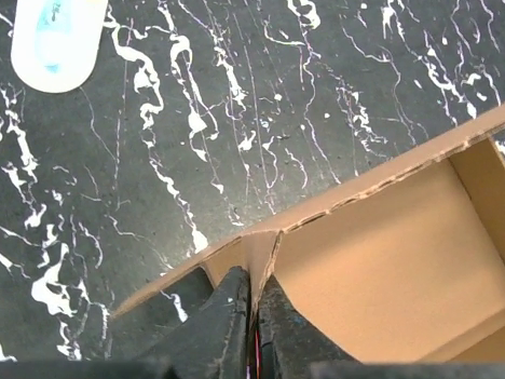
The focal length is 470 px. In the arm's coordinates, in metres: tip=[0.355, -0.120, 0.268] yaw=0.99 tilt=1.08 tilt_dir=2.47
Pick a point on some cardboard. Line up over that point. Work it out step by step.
Cardboard: pixel (411, 261)
Going straight down, the gripper lands at: (204, 295)
Offset right in the picture ≈ 0.185 m
Offset up in the picture ≈ 0.031 m
Picture right, in the arm's axes = (cos(yaw), sin(yaw)) = (cos(0.99), sin(0.99)) = (0.549, 0.836)
Picture up, in the arm's axes = (-sin(yaw), cos(yaw)) = (-0.836, 0.549)
Move = offset right × picture right + offset up × picture up = 0.185 × (0.549, 0.836) + 0.031 × (-0.836, 0.549) = (0.076, 0.172) m
Target = tip + move = (0.355, -0.120) + (0.076, 0.172) = (0.431, 0.052) m
Length of the move = √(0.076² + 0.172²) = 0.188 m
Lined up before moving (within 0.02 m)? 0.188 ≥ 0.02, so no
